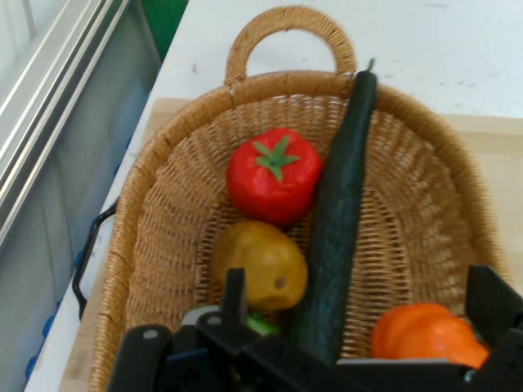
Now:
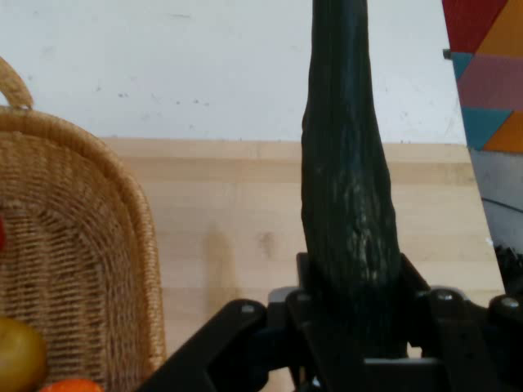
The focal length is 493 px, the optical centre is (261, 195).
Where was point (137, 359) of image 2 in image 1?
[455, 302]
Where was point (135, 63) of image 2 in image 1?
[395, 49]
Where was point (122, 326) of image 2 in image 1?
[431, 273]
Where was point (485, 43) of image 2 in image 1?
out of view
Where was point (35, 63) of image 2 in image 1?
[306, 49]
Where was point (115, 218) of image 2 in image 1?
[413, 178]
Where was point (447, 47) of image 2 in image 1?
out of view
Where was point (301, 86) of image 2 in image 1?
out of view
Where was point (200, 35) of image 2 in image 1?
[455, 24]
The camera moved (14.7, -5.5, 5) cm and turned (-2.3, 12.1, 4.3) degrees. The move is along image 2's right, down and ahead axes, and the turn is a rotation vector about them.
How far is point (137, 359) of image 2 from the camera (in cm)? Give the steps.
In image 1: (455, 302)
Lens distortion: small
Corrected for the turn = (455, 302) rotated by (2.3, -12.1, -4.3) degrees = (348, 266)
Disparity in x = 348 − 137 = 211 px
Pixels from centre = 348 − 261 = 87 px
Depth = (focal length × move right − pixels from centre × move ahead) ÷ disparity = (493 × 14.7 − 87 × 5) ÷ 211 = (7247.1 − 435) ÷ 211 = 6812.1 ÷ 211 = 32.3 cm
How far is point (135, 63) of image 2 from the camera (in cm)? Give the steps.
In image 1: (395, 49)
Lens distortion: small
Corrected for the turn = (395, 49) rotated by (2.3, -12.1, -4.3) degrees = (277, 27)
Disparity in x = 277 − 135 = 142 px
Pixels from centre = 277 − 261 = 16 px
Depth = (focal length × move right − pixels from centre × move ahead) ÷ disparity = (493 × 14.7 − 16 × 5) ÷ 142 = (7247.1 − 80) ÷ 142 = 7167.1 ÷ 142 = 50.5 cm
